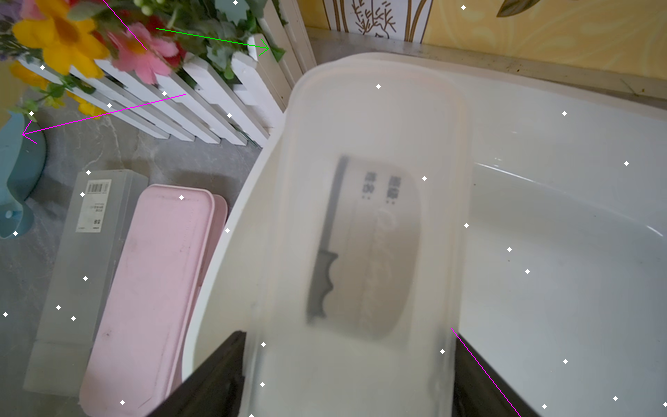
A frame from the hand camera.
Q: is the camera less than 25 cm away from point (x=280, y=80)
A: Yep.
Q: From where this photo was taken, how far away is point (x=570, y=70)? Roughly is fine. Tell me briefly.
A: Roughly 24 cm from the viewpoint.
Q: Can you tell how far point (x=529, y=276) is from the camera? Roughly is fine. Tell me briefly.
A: Around 20 cm.
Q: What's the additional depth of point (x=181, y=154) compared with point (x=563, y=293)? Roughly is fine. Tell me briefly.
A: It's 9 cm deeper.
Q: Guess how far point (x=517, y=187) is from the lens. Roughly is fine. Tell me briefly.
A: Approximately 21 cm.
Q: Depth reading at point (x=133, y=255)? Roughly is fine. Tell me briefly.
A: Somewhere near 23 cm.
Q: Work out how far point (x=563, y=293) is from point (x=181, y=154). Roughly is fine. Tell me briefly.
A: It's about 41 cm.
